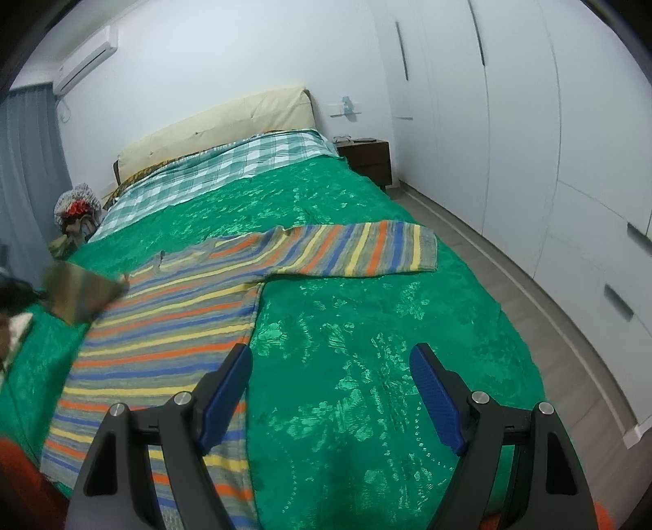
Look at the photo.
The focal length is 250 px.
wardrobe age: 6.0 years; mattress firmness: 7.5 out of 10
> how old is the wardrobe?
6.0 years
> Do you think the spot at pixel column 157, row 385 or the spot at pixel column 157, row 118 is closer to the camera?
the spot at pixel column 157, row 385
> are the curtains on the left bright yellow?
no, they're grey-blue
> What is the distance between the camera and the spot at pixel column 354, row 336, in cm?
roughly 24.2 cm
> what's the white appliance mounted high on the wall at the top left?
aircon
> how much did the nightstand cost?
can't tell from the photo
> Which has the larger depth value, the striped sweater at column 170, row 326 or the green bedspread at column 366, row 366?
the striped sweater
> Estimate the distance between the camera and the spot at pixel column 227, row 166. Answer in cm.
roughly 129.1 cm
